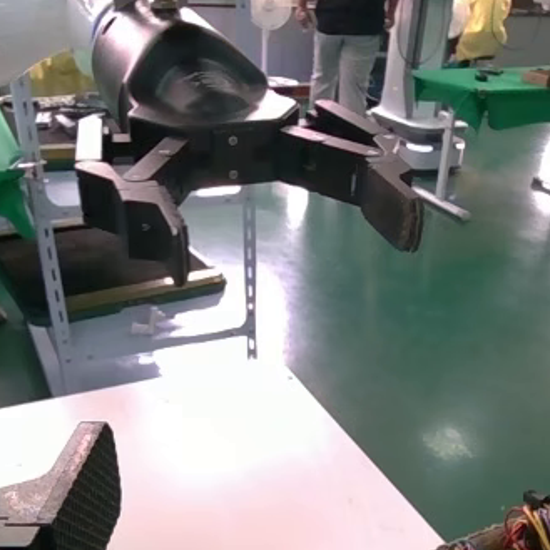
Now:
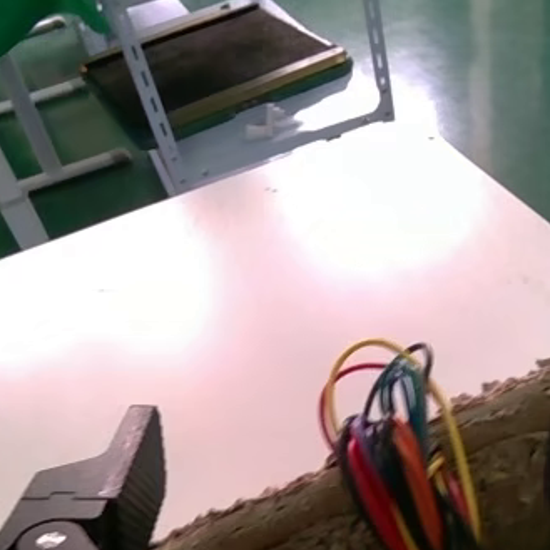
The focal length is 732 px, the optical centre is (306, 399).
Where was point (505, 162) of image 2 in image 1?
[341, 377]
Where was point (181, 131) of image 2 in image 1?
[73, 316]
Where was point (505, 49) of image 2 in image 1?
[349, 282]
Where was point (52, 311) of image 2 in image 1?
out of view
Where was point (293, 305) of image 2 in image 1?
[179, 497]
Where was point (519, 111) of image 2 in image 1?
[356, 335]
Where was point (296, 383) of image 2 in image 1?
out of view
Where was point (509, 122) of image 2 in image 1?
[347, 344]
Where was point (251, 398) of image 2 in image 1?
out of view
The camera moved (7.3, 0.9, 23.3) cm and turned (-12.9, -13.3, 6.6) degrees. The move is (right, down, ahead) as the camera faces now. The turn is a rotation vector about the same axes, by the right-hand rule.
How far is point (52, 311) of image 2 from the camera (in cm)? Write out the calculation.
Match in image 1: out of view, so can't triangulate
Estimated depth: about 79.3 cm
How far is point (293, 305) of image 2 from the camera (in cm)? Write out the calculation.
Match in image 1: (179, 497)
Lens distortion: small
With the camera's turn undone = (179, 497) rotated by (12.9, 13.3, -6.6) degrees = (353, 335)
Disparity in x = 353 - 293 = 60 px
Pixels from centre = 353 - 306 = 47 px
Depth = (focal length * move right - pixels from centre * move ahead) / disparity = (732 * 7.3 - 47 * 23.3) / 60 = (5343.6 - 1095.1) / 60 = 4248.5 / 60 = 70.8 cm
